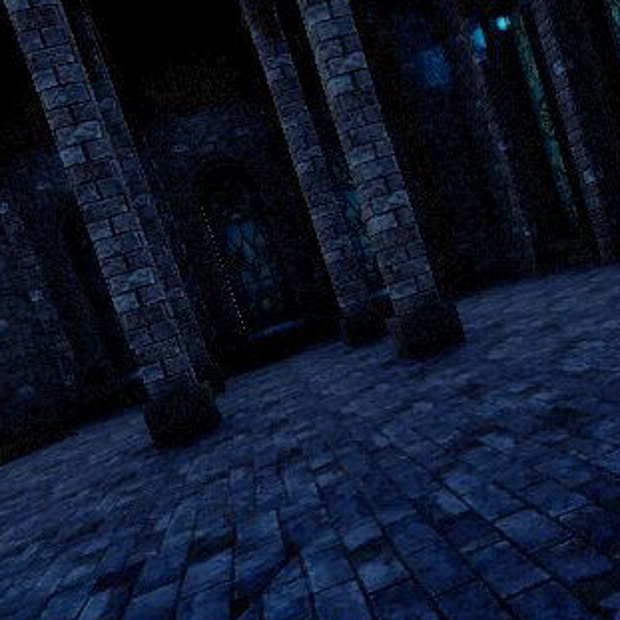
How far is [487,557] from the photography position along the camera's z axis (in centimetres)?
216

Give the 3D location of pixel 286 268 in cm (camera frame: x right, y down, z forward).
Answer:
(-46, -93, 1511)

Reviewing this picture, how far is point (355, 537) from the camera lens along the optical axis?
9.08 ft

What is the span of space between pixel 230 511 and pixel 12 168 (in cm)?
1292

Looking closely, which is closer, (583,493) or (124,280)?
(583,493)

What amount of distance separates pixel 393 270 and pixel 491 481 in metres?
4.86

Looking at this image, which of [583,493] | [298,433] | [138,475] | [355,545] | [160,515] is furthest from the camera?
[138,475]

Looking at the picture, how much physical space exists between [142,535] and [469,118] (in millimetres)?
13740

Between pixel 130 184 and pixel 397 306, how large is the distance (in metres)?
5.70

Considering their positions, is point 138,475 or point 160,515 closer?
point 160,515

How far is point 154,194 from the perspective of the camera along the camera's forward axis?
14.8 m

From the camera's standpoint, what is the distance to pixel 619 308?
246 inches

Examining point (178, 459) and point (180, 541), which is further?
point (178, 459)

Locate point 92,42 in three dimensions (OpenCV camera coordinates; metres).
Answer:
(-3.46, -4.32, 11.22)

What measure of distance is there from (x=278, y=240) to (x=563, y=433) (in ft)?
40.4

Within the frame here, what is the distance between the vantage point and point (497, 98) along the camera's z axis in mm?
13924

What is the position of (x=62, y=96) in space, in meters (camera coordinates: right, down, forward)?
(-2.54, -2.22, 7.23)

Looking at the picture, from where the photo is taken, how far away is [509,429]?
11.6 feet

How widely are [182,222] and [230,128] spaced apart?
2.40 metres

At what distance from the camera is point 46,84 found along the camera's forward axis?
722cm

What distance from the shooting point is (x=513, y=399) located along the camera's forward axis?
414 centimetres

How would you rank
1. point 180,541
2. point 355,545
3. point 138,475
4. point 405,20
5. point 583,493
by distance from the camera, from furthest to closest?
point 405,20 → point 138,475 → point 180,541 → point 355,545 → point 583,493

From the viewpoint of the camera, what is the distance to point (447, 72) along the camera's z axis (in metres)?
15.6
